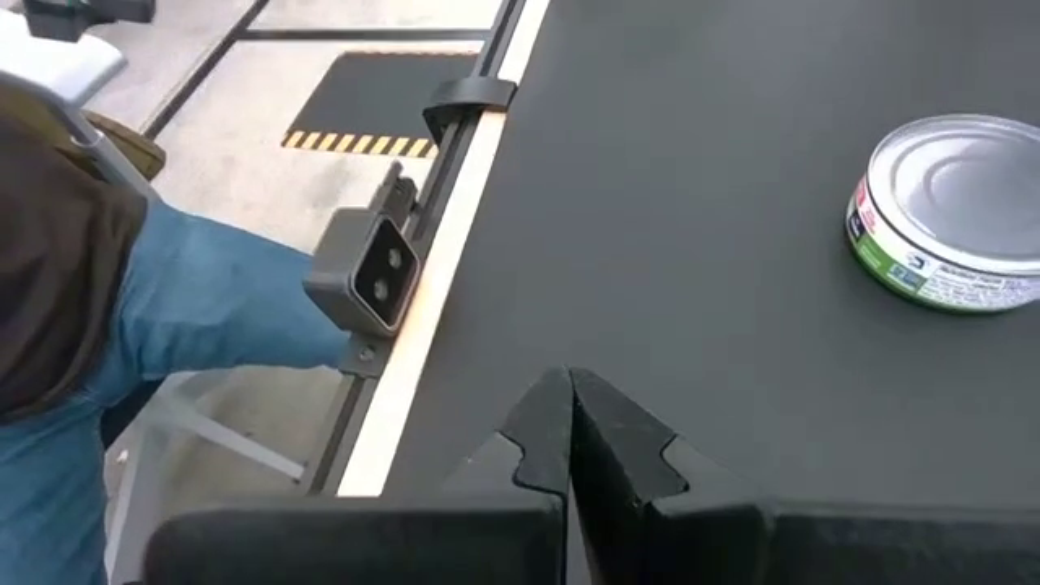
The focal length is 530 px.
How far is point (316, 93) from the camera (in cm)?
176.3
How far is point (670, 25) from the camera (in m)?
0.351
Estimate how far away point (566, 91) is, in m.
0.333
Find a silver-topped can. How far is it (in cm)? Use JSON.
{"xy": [944, 205], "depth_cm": 20.3}
